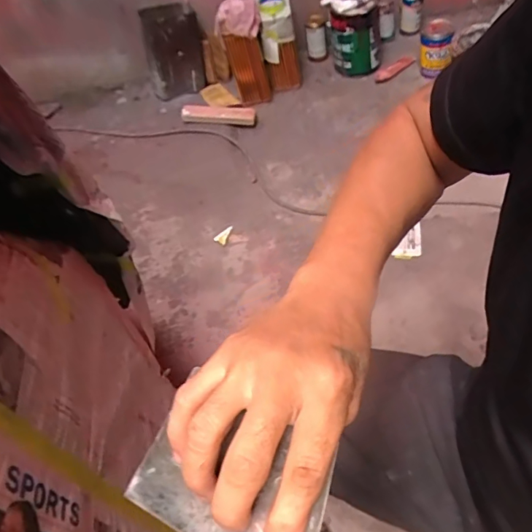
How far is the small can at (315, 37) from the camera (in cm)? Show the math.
Opposite edges: (314, 14), (317, 61)
Actual span: about 16.0 cm
Apparent span = sqrt((317 - 314)^2 + (61 - 14)^2) = 47 px
Focal length: about 470 px
Depth = focal length * actual span / apparent span = 470 * 16.0 / 47 = 160.0 cm
